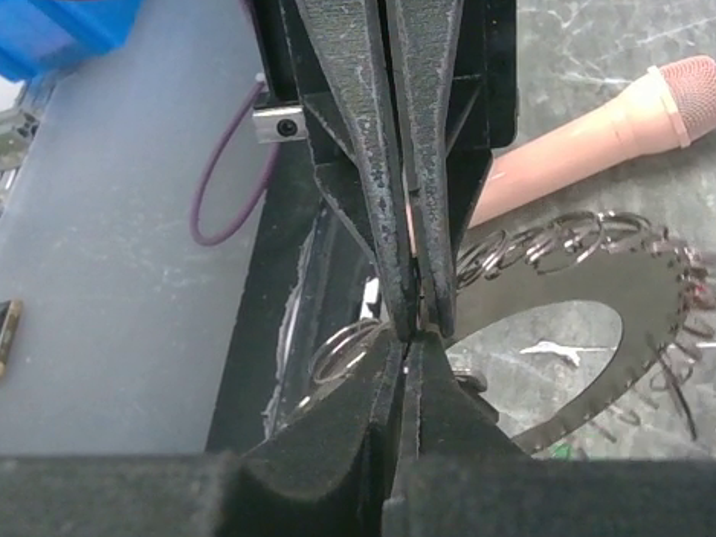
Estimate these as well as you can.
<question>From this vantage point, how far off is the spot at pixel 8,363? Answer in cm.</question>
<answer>It's 63.9 cm away.</answer>
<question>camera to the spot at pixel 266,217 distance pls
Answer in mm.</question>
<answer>534 mm, roughly.</answer>
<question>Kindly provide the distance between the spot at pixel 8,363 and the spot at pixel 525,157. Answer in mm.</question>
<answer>roughly 509 mm</answer>
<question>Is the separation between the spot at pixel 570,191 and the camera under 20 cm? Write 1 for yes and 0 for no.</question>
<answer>0</answer>
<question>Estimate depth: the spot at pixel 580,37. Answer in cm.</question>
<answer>The spot at pixel 580,37 sits about 44.9 cm away.</answer>
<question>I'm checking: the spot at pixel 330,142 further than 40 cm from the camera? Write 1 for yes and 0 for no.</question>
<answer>0</answer>
